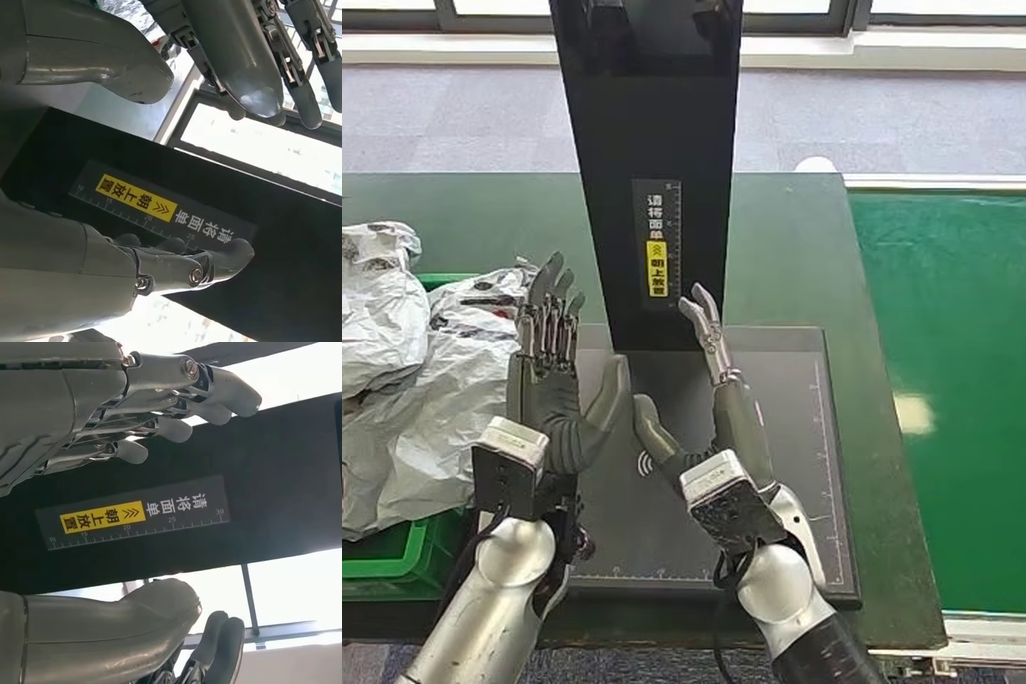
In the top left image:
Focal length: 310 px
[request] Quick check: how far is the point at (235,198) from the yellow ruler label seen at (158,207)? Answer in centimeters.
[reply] 7.7 cm
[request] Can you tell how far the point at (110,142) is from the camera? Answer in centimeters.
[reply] 35.0 cm
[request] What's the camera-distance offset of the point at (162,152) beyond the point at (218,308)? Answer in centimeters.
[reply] 6.9 cm
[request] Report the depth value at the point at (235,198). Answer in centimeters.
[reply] 29.6 cm
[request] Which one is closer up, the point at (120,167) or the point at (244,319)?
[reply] the point at (244,319)
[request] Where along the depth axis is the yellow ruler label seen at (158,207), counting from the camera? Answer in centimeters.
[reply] 30.9 cm
